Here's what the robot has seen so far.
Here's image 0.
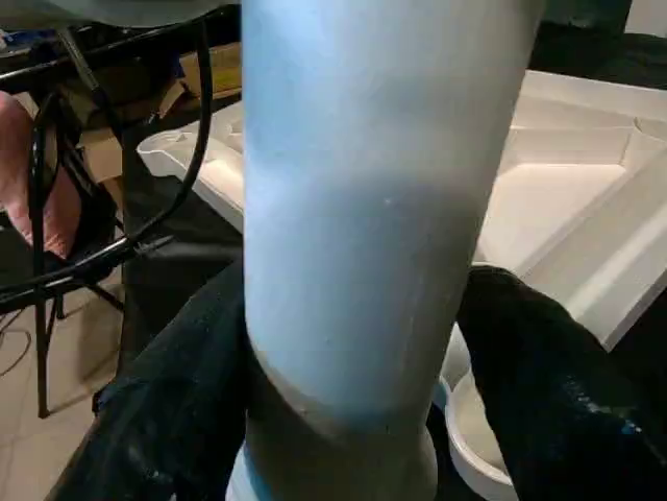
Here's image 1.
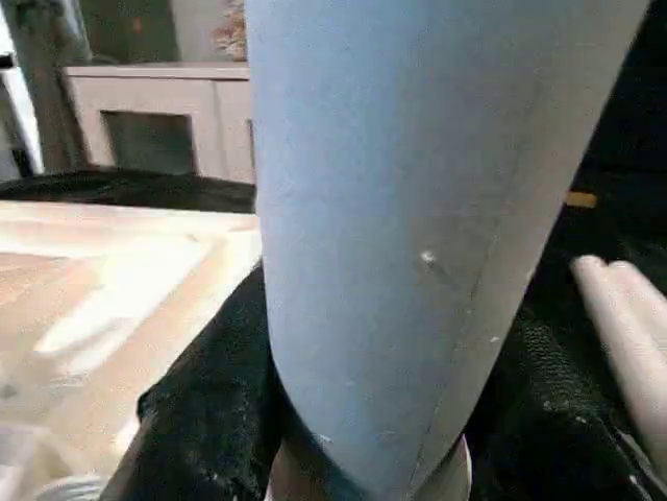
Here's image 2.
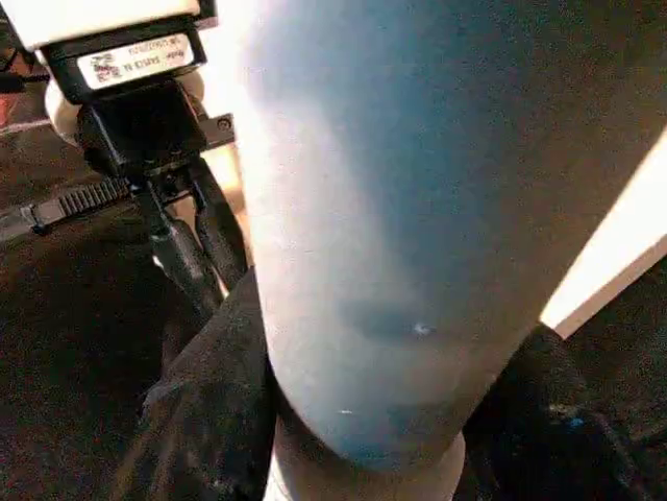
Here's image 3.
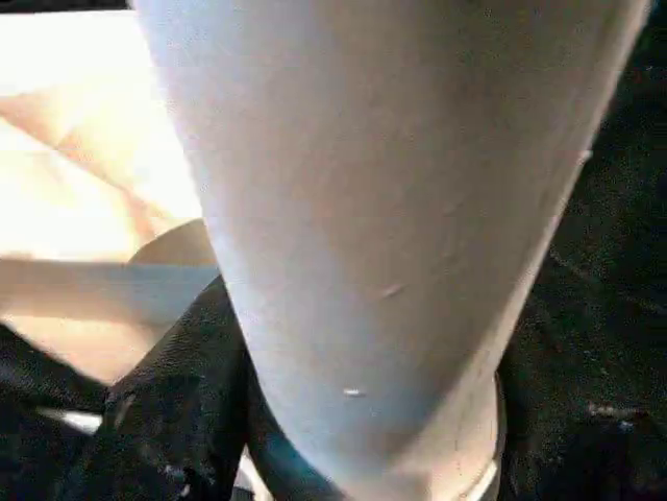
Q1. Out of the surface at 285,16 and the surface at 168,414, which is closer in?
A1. surface at 285,16

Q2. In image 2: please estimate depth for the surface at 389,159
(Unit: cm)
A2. 4.2

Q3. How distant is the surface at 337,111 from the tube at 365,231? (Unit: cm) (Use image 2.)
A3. 1.4

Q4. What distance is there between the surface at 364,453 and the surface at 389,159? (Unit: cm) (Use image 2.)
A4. 5.8

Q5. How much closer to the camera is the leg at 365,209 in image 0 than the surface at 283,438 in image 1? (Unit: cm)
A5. 2.1

